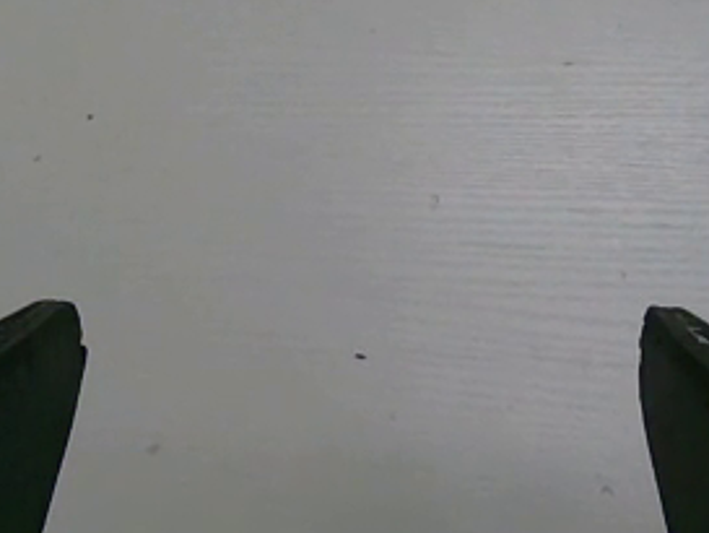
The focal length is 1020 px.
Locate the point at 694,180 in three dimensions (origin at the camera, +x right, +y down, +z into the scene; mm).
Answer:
(128, -32, 377)

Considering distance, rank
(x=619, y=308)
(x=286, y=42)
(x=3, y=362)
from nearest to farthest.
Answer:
(x=3, y=362) → (x=619, y=308) → (x=286, y=42)

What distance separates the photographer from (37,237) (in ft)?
1.382

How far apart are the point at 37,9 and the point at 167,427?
18.9 cm

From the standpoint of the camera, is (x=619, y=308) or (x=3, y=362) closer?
(x=3, y=362)

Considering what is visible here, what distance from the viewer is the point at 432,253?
15.37 inches

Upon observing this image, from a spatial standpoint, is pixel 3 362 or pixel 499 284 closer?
pixel 3 362

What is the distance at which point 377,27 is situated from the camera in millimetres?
409

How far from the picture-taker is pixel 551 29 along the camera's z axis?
396 millimetres

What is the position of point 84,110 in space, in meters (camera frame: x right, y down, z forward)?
(-0.113, -0.065, 0.427)

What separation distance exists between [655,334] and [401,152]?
264 millimetres

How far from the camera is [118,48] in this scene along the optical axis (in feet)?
1.406

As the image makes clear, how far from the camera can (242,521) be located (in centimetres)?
38.7

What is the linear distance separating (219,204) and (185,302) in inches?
1.62

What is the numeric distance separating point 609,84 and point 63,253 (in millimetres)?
228

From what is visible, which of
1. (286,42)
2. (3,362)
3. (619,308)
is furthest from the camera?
(286,42)

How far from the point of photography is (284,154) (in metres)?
0.408

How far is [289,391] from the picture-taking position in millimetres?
392

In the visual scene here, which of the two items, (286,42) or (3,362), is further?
(286,42)

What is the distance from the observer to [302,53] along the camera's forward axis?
0.413 meters

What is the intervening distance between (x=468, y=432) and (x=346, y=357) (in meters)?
0.054

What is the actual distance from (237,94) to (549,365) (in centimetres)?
16.5

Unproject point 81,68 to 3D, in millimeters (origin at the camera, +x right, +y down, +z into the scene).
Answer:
(-115, -84, 430)
